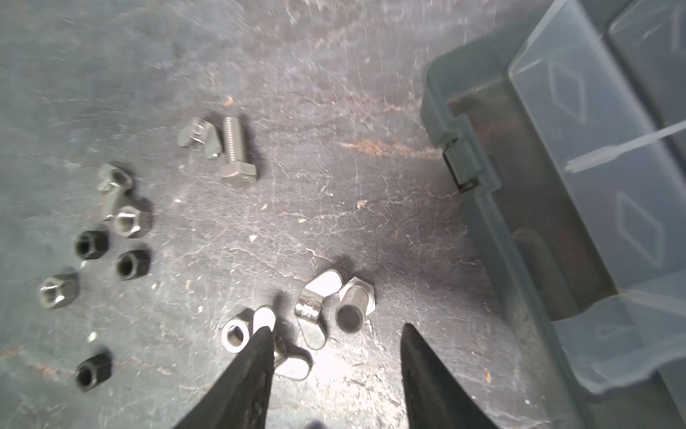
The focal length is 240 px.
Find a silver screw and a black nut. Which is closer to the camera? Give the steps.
Silver screw: at (239, 173), depth ~ 17.4 cm
Black nut: at (91, 240), depth ~ 20.3 cm
Compare the depths: 17.4 < 20.3
Closer: silver screw
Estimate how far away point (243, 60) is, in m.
0.209
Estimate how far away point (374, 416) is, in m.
0.160
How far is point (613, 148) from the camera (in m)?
0.112
